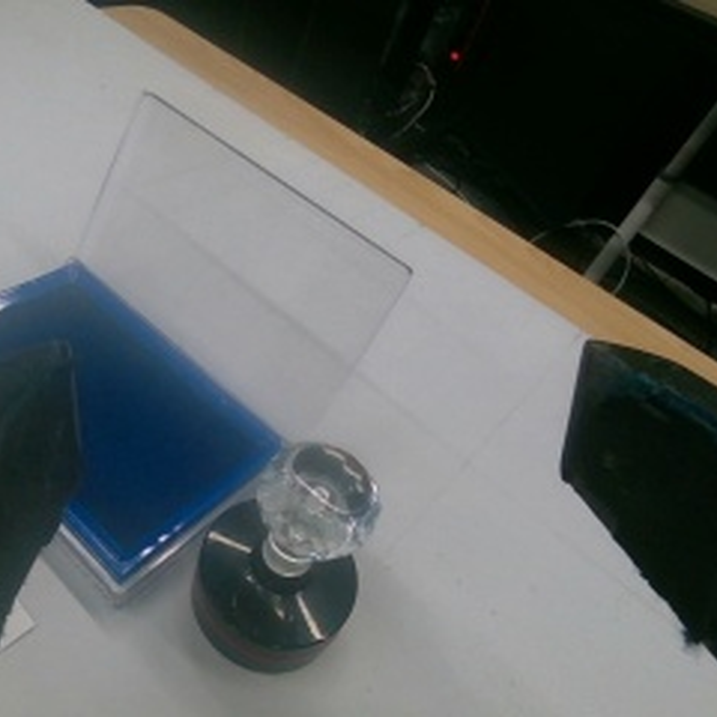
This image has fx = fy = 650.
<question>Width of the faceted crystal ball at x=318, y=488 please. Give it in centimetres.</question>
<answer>Just about 3.2 cm.</answer>
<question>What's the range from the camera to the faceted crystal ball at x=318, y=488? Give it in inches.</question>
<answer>I'd estimate 6.8 in.</answer>
